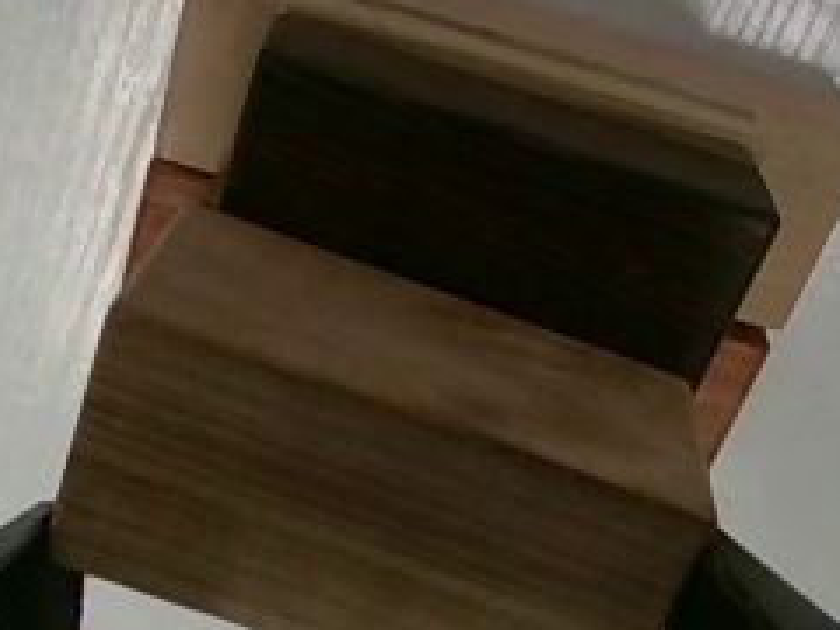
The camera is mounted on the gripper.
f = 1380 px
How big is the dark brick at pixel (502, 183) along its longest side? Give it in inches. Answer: approx. 2.3 inches
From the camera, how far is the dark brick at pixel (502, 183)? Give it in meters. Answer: approx. 0.148 meters
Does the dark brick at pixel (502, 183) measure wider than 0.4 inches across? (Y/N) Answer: Y
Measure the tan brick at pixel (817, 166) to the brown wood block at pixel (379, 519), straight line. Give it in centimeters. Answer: approx. 8.0 centimeters
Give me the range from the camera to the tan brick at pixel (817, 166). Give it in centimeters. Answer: approx. 17.4 centimeters
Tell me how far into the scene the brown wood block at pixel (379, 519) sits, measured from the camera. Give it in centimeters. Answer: approx. 13.1 centimeters
